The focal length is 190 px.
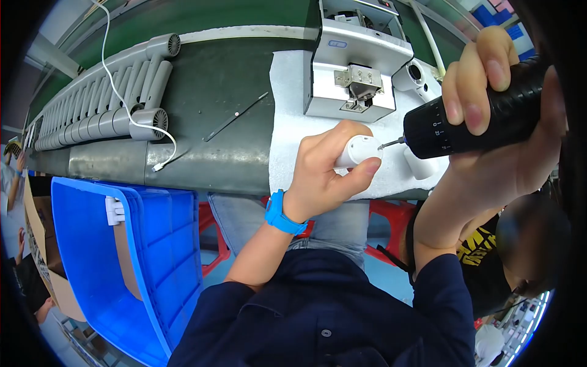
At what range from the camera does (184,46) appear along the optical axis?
28.5 cm

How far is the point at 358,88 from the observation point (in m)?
0.208

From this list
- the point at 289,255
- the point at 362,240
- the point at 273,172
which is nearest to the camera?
the point at 273,172

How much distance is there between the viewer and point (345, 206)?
0.486 metres

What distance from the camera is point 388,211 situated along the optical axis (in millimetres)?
946

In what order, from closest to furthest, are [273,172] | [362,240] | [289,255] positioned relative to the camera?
[273,172]
[289,255]
[362,240]

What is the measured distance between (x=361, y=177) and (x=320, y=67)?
0.166 meters

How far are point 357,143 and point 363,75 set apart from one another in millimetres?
124

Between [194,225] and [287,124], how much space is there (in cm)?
46.5

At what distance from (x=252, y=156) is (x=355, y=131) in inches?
7.49

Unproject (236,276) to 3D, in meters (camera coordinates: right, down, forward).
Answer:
(-0.085, 0.164, 0.280)

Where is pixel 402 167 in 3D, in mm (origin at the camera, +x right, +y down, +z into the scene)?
(213, -23, 301)

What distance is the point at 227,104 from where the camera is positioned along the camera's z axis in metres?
0.289

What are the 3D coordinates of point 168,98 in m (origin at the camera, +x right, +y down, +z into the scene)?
(-0.227, -0.156, 0.286)

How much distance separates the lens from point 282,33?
0.294m

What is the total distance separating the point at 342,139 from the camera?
140 mm

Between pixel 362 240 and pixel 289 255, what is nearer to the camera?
pixel 289 255

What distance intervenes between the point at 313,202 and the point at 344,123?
0.257 ft

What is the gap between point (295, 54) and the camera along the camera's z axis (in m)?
0.288

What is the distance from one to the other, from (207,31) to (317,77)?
0.950 feet

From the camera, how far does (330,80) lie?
8.54 inches

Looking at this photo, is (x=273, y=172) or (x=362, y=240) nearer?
(x=273, y=172)
